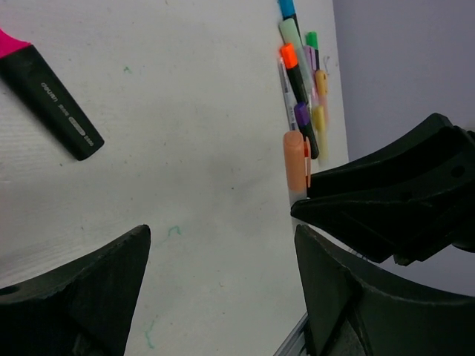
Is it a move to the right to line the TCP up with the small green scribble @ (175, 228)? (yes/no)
No.
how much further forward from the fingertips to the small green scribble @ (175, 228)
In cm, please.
Along the gripper's pointing direction, the small green scribble @ (175, 228) lies ahead of the fingertips by 6.9 centimetres.
